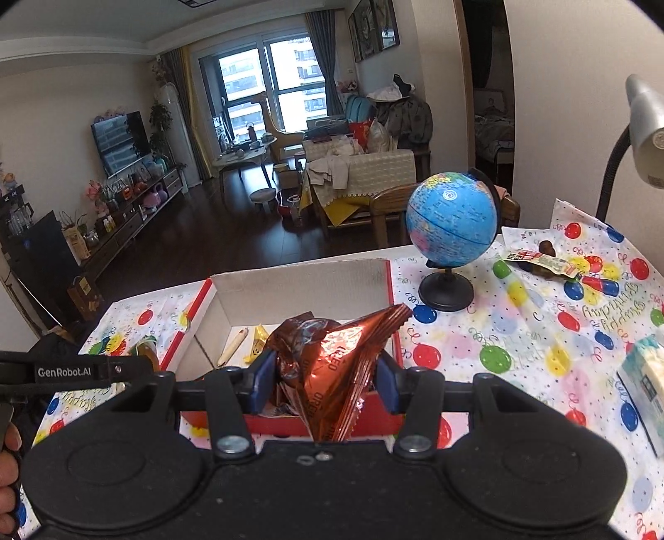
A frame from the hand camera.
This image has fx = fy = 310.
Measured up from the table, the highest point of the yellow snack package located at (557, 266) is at 1.4 inches.
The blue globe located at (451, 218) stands 7.9 inches high.
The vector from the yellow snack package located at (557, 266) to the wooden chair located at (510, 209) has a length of 13.6 inches.
